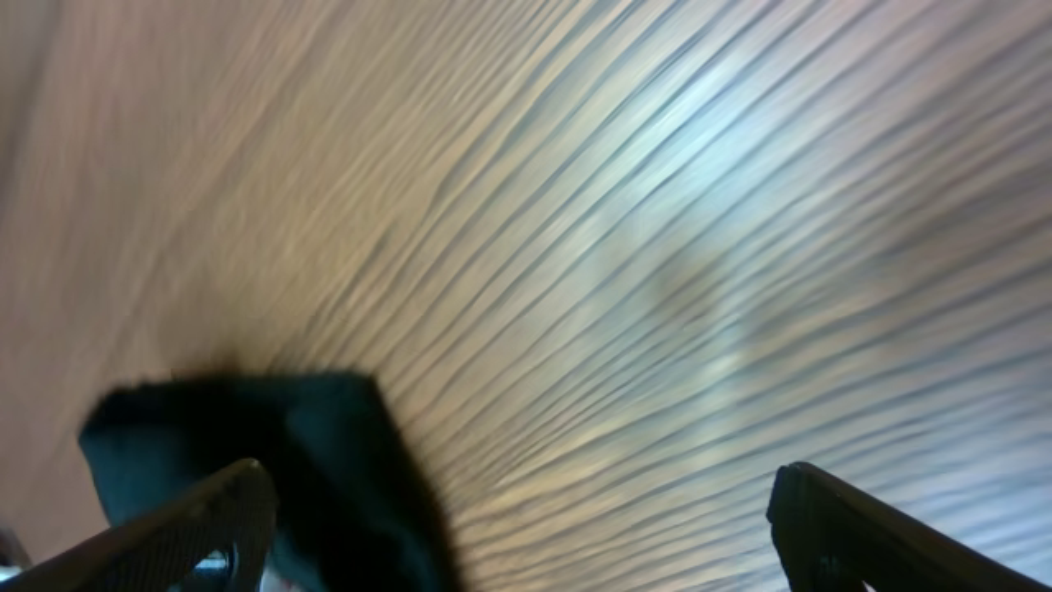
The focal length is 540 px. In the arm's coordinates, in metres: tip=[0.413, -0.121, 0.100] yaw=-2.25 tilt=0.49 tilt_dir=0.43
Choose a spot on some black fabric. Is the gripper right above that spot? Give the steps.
Black fabric: at (359, 541)
Where the gripper would land: (655, 331)
Error right in the image ≈ -0.135 m
Error up in the image ≈ -0.122 m
Image right, in the arm's axes = (cos(yaw), sin(yaw)) = (cos(-2.25), sin(-2.25)) = (-0.628, -0.778)
Image up, in the arm's axes = (-sin(yaw), cos(yaw)) = (0.778, -0.628)
Move = error right · image right + error up · image up = -0.135 · (-0.628, -0.778) + (-0.122) · (0.778, -0.628) = (-0.010, 0.182) m
New position = tip + move = (0.413, -0.121) + (-0.010, 0.182) = (0.403, 0.061) m
Length of the move = √((-0.010)² + 0.182²) = 0.182 m
Lined up (within 0.02 m)? 0.182 ≥ 0.02, so no
